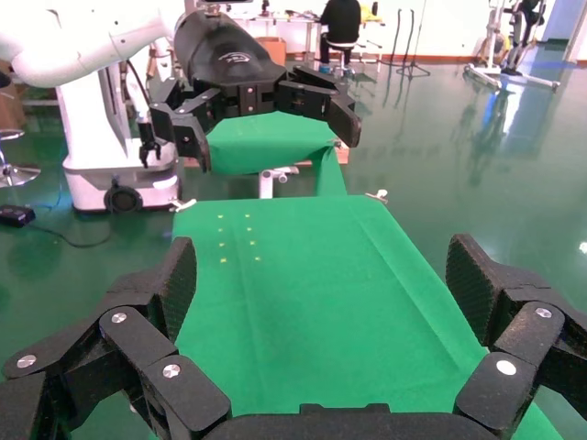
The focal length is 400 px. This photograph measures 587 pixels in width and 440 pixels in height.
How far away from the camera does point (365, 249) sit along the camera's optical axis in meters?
0.961

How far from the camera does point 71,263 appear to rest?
1.788 metres

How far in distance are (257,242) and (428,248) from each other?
4.213 ft

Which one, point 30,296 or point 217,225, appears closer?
point 217,225

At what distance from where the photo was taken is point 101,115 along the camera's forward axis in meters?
1.991

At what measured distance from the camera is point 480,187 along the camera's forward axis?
8.330 ft

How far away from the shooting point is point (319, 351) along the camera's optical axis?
701mm

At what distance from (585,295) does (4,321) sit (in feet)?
7.770

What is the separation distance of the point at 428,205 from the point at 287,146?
44.95 inches

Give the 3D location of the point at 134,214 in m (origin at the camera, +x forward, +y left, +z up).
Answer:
(2.140, 0.849, 0.031)

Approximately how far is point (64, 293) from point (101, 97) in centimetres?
95.5

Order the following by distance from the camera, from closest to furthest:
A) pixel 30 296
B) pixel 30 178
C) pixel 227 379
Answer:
pixel 227 379
pixel 30 296
pixel 30 178

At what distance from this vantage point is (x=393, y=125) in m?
3.458

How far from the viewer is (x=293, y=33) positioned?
4.296 metres

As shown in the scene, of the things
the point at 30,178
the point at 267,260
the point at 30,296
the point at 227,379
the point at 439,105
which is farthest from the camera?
the point at 439,105

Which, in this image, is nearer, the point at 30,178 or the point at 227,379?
the point at 227,379

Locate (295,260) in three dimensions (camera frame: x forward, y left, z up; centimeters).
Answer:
(92.3, -0.6, -9.4)

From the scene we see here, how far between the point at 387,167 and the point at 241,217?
1.910m

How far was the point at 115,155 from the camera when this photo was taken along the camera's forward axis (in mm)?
2092

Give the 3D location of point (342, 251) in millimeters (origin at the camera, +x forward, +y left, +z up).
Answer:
(951, -117, -75)

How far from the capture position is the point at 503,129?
3.360 metres

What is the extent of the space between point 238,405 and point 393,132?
3.038m

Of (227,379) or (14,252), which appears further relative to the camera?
(14,252)
